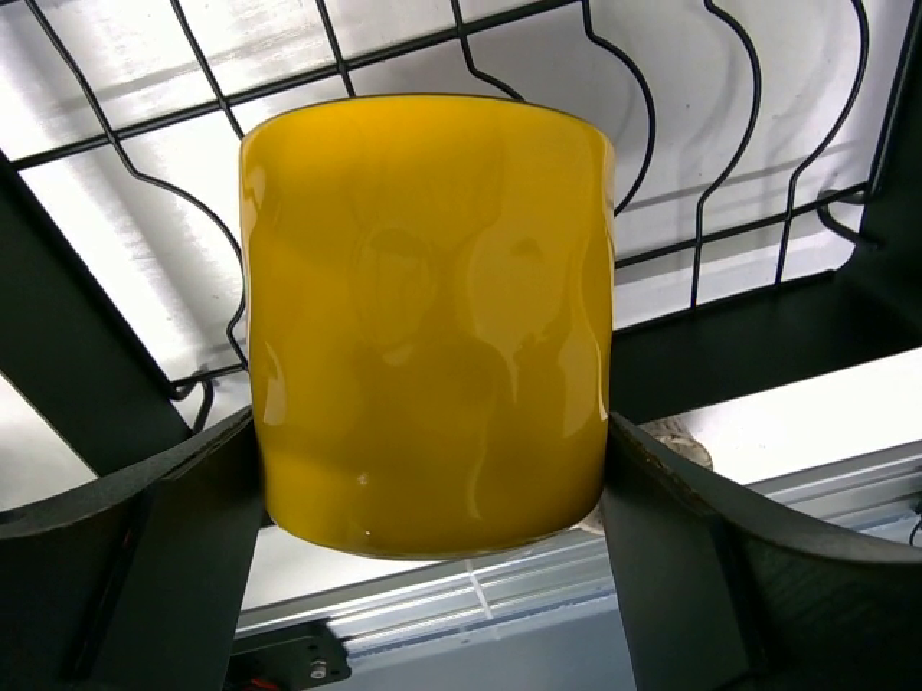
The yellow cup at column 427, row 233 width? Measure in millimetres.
69
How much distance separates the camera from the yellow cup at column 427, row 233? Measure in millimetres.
90
